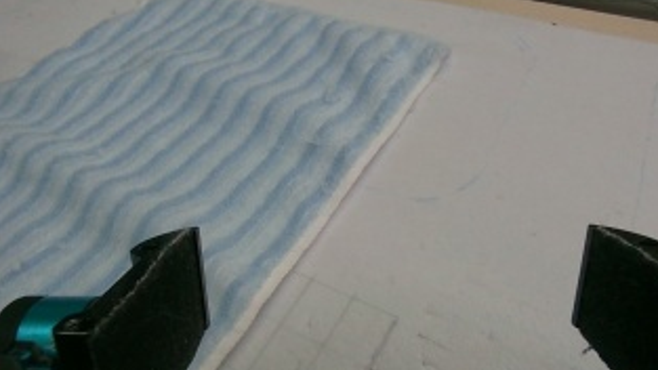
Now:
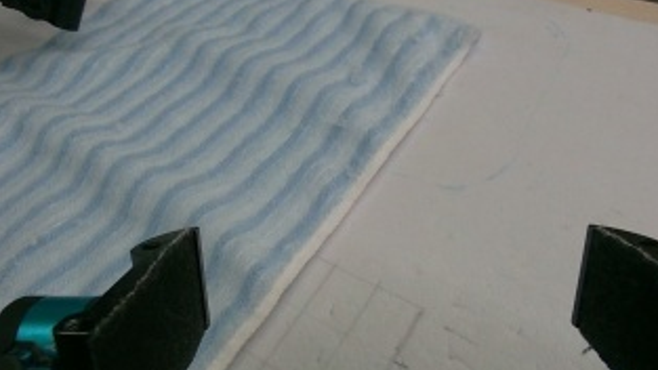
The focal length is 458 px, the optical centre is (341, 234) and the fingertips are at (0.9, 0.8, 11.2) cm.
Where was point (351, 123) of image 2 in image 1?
[326, 140]
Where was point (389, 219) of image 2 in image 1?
[364, 232]
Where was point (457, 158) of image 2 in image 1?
[428, 171]
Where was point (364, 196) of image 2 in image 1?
[339, 211]
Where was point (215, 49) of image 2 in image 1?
[194, 73]
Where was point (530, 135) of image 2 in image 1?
[499, 146]
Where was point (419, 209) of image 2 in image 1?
[392, 221]
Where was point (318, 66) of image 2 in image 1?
[294, 86]
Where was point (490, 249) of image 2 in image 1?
[461, 257]
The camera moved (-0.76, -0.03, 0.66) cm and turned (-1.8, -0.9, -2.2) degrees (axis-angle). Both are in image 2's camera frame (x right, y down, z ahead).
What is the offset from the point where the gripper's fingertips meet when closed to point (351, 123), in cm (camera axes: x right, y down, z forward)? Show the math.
Match in image 1: (326, 140)
Lens distortion: small
Corrected for the turn = (326, 140) rotated by (1.8, 0.9, 2.2) degrees = (337, 125)
Shift in x = 337 - 351 = -14 px
Pixels from centre = 337 - 341 = -4 px
Depth = (focal length · move right - pixels from centre · move ahead) / shift = (458 · (-0.76) - (-4) · 0.66) / (-14) = (-348.08 - (-2.64)) / (-14) = -345.44 / (-14) = 24.7 cm
Right of the camera = (x - centre x) · depth / focal length = (351 - 341) · 24.7 / 458 = 0.5 cm
Down from the camera = (y - centre y) · depth / focal length = (123 - 234) · 24.7 / 458 = -6.0 cm
Offset = (right, down, depth) - fingertips = (0.5, -6.0, 24.7) - (0.9, 0.8, 11.2) = (-0.4, -6.8, 13.5) cm
Between the fingers? no
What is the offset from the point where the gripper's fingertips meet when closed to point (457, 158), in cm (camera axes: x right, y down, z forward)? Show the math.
Match in image 1: (428, 171)
Lens distortion: small
Corrected for the turn = (428, 171) rotated by (1.8, 0.9, 2.2) degrees = (439, 160)
Shift in x = 439 - 457 = -18 px
Pixels from centre = 439 - 341 = 98 px
Depth = (focal length · move right - pixels from centre · move ahead) / shift = (458 · (-0.76) - 98 · 0.66) / (-18) = (-348.08 - 64.68) / (-18) = -412.76 / (-18) = 22.9 cm
Right of the camera = (x - centre x) · depth / focal length = (457 - 341) · 22.9 / 458 = 5.8 cm
Down from the camera = (y - centre y) · depth / focal length = (158 - 234) · 22.9 / 458 = -3.8 cm
Offset = (right, down, depth) - fingertips = (5.8, -3.8, 22.9) - (0.9, 0.8, 11.2) = (4.9, -4.6, 11.7) cm
Between the fingers? no
